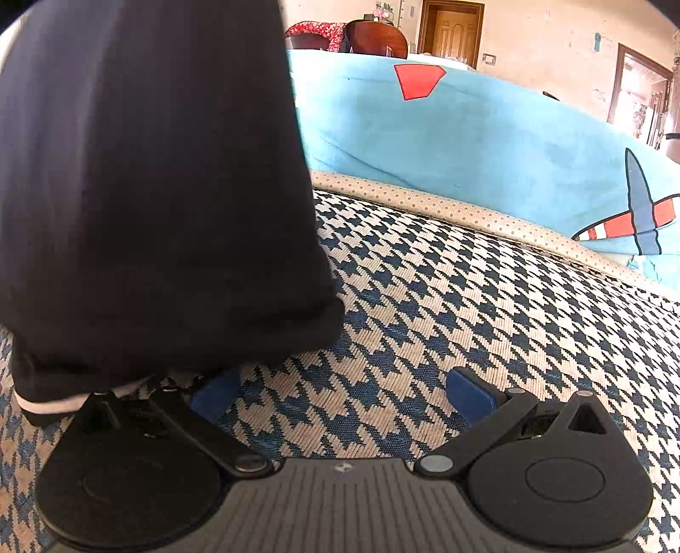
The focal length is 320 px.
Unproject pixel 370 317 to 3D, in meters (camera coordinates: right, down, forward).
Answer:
(0.016, 0.013, 0.179)

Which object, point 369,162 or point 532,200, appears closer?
point 532,200

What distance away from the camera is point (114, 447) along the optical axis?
5.0 cm

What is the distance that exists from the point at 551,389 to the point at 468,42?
4.295m

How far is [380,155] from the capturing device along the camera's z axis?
31.5cm

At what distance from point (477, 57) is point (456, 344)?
13.701 feet

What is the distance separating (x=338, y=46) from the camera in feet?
3.769

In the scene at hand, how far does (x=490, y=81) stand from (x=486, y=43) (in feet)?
12.913

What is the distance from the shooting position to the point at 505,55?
2519 mm

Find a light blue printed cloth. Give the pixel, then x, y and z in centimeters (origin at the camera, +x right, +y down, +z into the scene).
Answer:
(468, 141), at (12.9, -15.8, 27.9)

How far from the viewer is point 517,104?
0.249m

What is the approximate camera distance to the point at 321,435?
12.3cm

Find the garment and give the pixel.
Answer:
[149,192]

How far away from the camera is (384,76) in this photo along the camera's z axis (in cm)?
28.6

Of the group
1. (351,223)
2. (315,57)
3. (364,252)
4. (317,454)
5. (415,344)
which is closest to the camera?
(317,454)

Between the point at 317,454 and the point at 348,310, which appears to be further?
the point at 348,310

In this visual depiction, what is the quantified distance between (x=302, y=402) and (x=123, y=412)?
8.1cm

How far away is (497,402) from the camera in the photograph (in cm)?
8.7

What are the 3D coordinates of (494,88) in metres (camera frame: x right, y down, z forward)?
(0.159, -0.218, 0.253)
